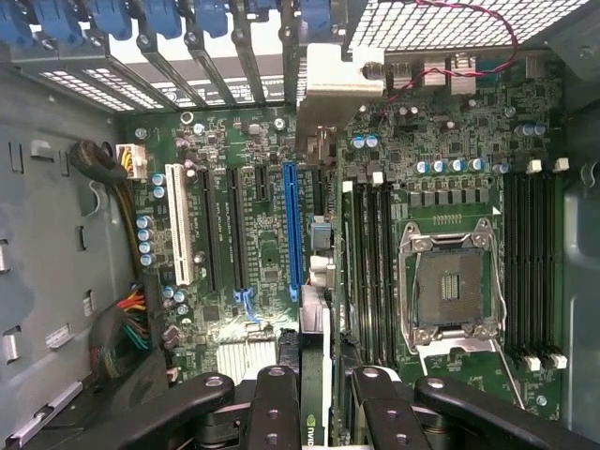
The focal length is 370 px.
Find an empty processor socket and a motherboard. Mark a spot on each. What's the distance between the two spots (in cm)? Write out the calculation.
Empty processor socket: at (450, 282), depth ≈ 28.1 cm
Motherboard: at (254, 245), depth ≈ 27.6 cm
Difference in the image plane ≈ 15.2 cm
Depth difference = 28.1 - 27.6 = 0.5 cm
Distance = √(difference in the image plane² + depth difference²) = √(15.2² + 0.5²) = 15.2 cm
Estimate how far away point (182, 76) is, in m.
0.20
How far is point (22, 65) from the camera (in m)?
0.16
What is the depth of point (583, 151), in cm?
25.7
